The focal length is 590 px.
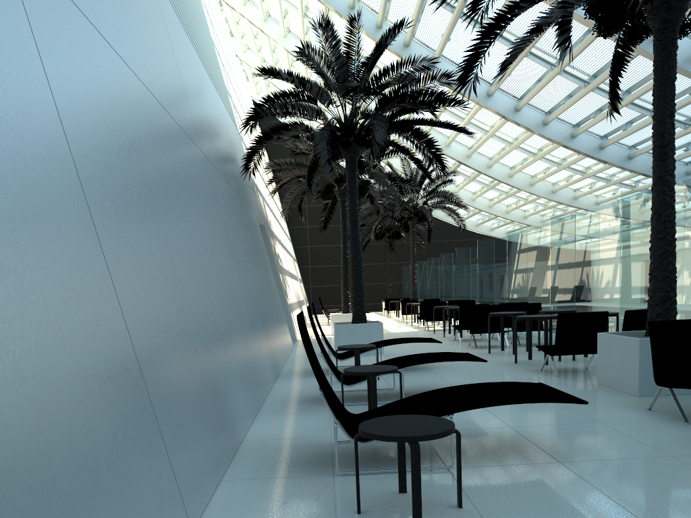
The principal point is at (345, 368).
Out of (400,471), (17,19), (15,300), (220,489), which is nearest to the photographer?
(15,300)

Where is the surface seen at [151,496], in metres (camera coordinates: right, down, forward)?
(-0.93, 0.62, 2.82)

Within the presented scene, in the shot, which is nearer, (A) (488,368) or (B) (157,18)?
(B) (157,18)

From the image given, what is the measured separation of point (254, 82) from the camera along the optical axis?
3282cm

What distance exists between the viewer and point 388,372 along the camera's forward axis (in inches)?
227

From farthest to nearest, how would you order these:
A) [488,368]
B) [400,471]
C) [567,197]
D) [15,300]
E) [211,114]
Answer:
[567,197] > [211,114] > [488,368] > [400,471] > [15,300]

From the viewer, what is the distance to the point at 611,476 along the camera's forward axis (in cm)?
390

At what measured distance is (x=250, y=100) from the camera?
31304 mm

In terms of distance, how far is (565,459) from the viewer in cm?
432

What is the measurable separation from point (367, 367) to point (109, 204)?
3.22 m

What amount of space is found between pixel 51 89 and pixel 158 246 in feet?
4.46

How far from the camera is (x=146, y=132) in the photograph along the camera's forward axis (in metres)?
4.82

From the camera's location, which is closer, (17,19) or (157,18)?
(17,19)

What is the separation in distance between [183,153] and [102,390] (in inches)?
177

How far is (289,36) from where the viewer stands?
75.5 feet

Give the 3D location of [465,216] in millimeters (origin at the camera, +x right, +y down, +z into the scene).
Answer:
(7366, -9369, 36182)

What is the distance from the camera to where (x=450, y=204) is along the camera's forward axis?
80.2 ft

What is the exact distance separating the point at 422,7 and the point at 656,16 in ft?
33.4

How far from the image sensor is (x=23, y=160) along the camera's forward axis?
2439 millimetres

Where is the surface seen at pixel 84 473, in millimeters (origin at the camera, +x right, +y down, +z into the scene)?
(-989, 399, 2225)

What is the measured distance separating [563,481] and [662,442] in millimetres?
1358

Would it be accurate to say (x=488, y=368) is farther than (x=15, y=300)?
Yes

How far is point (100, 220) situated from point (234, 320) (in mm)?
3517
